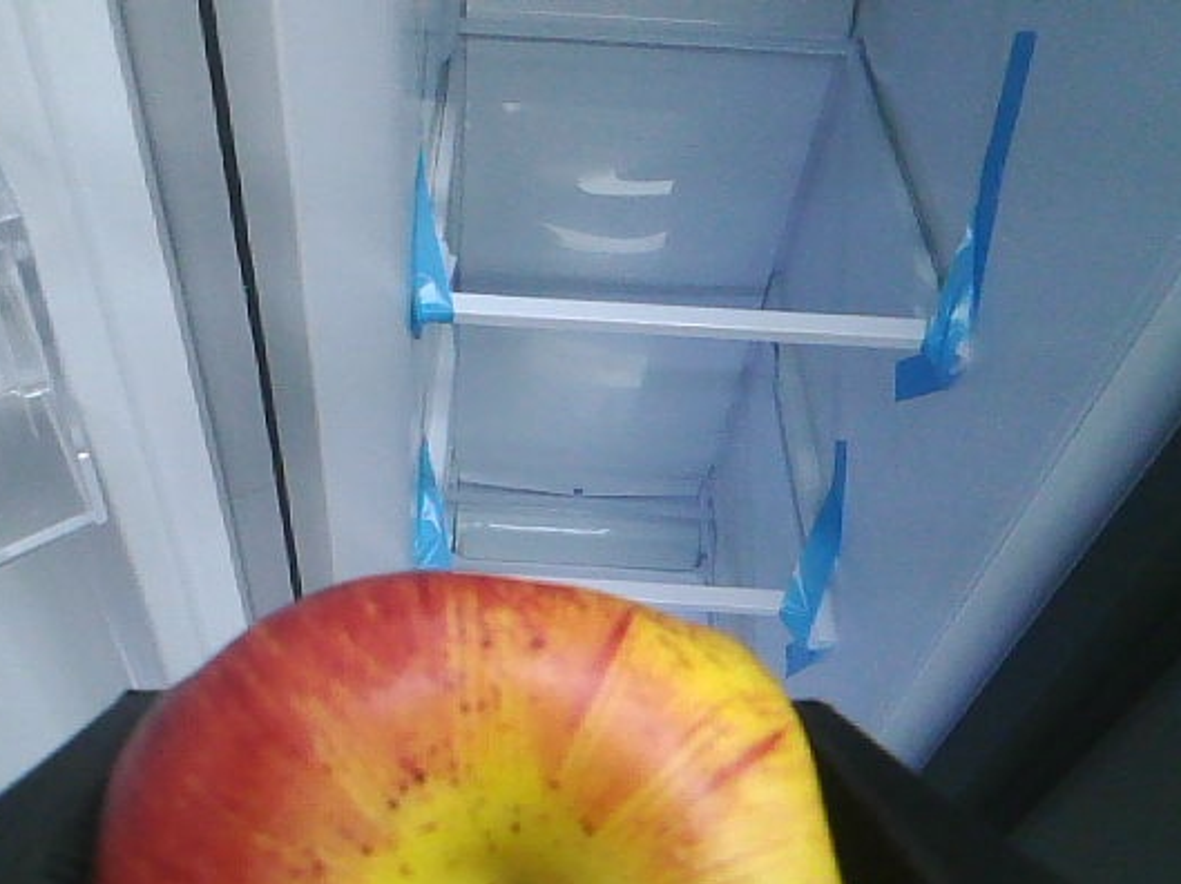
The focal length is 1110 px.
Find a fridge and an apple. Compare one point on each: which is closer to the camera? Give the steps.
Fridge: pixel (188, 318), depth ≈ 35.6 cm
Apple: pixel (456, 824), depth ≈ 8.4 cm
Compare the depths: 8.4 < 35.6
Answer: apple
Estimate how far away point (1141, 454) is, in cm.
47.1
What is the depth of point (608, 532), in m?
1.166
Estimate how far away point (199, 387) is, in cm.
37.1
